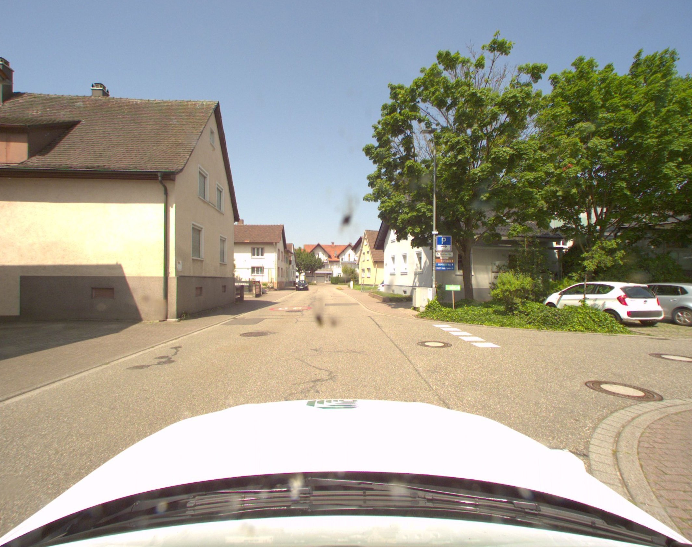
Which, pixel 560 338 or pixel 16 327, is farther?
pixel 16 327

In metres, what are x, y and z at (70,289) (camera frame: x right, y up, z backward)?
(-10.02, -0.58, -10.79)

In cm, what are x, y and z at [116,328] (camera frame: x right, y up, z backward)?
(-722, -169, -941)

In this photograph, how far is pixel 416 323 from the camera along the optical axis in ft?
35.9

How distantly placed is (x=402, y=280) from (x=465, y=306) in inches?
429

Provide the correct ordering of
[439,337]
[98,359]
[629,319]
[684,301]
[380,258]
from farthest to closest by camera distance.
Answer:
[380,258], [684,301], [629,319], [439,337], [98,359]

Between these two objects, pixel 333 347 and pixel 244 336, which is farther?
pixel 244 336

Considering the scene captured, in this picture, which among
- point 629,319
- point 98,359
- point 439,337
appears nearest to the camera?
point 98,359

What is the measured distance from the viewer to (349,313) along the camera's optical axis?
47.0ft

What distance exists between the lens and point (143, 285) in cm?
1110

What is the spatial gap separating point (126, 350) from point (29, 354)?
1693mm

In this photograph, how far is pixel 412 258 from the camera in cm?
2330

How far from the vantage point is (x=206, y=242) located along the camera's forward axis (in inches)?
574

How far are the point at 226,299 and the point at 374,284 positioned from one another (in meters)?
33.0

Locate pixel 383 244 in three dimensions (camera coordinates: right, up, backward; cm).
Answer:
(332, 260, -2875)

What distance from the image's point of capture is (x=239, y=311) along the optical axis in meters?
15.5

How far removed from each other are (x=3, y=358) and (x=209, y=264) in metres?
9.61

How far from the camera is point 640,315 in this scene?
10.8 metres

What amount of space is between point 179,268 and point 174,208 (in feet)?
7.22

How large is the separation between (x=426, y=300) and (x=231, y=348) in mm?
9003

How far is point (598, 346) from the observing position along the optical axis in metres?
7.36

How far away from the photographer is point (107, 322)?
1043 cm
